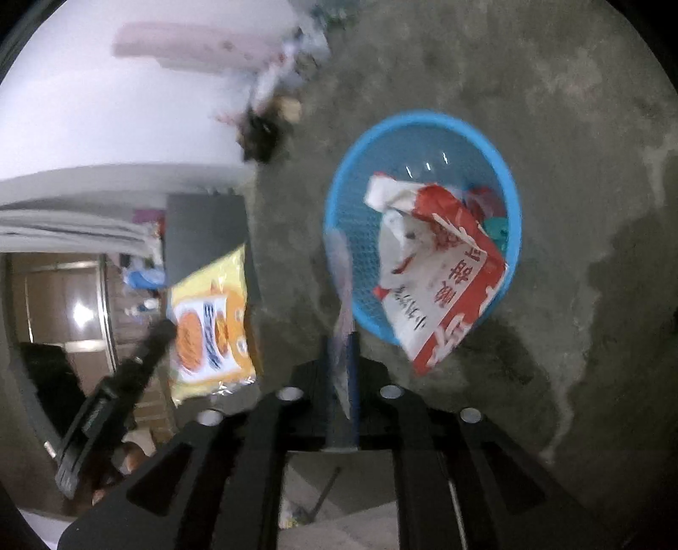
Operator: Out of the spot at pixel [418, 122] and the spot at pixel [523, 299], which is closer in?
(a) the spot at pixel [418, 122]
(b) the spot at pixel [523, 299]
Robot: a
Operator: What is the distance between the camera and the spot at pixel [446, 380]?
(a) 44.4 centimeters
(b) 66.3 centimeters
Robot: a
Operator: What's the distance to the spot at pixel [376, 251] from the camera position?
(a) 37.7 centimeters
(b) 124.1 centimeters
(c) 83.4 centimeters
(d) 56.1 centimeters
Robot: a
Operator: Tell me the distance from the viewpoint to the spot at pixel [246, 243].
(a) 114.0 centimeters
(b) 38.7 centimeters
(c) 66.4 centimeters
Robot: a
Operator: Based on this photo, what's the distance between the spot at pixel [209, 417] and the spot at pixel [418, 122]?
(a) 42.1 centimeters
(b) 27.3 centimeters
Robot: b
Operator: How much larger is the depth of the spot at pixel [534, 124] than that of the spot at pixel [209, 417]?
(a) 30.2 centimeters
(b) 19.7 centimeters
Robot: b
